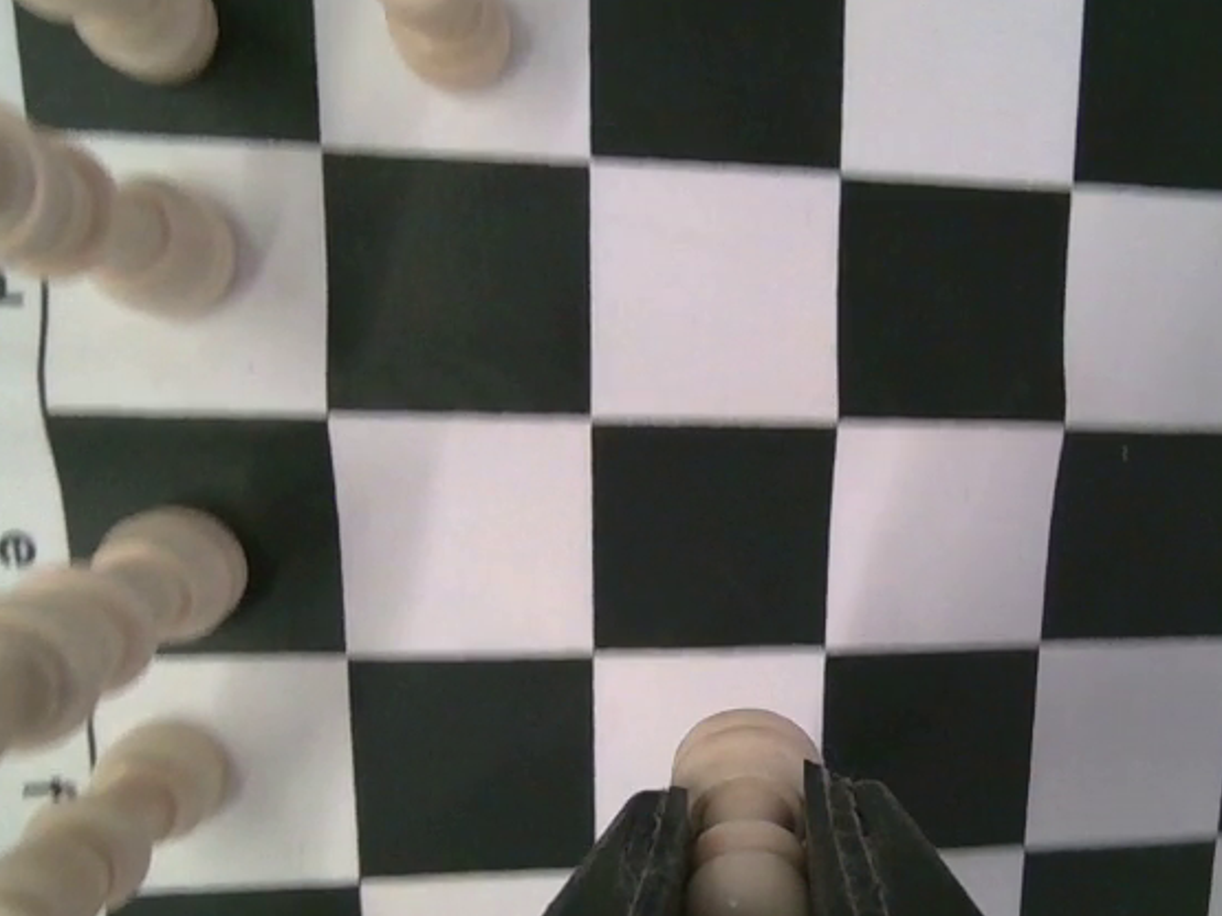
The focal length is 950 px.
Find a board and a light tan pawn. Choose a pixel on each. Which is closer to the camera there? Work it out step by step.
Board: at (908, 364), depth ~ 14.7 cm
Light tan pawn: at (71, 870), depth ~ 11.0 cm
Comparison: 11.0 < 14.7
Closer: light tan pawn
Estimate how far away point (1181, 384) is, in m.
0.154
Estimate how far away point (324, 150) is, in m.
0.130
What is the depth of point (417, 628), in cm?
14.3
